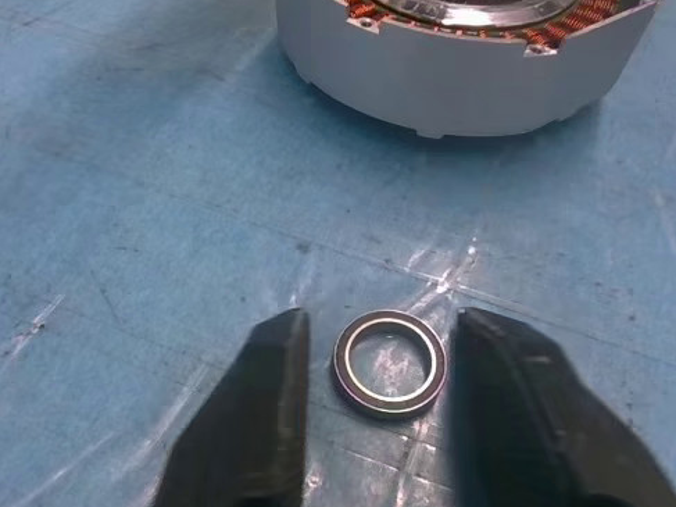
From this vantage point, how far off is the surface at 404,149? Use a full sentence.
From where the picture was taken, the surface at 404,149 is about 13.3 cm away.
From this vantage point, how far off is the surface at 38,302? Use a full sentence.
From where the picture was taken, the surface at 38,302 is about 10.3 cm away.
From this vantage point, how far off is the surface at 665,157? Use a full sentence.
From where the picture was taken, the surface at 665,157 is about 13.7 cm away.
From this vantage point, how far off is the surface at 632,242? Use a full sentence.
From where the picture was taken, the surface at 632,242 is about 12.0 cm away.
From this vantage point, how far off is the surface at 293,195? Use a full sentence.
From where the picture was taken, the surface at 293,195 is about 12.3 cm away.
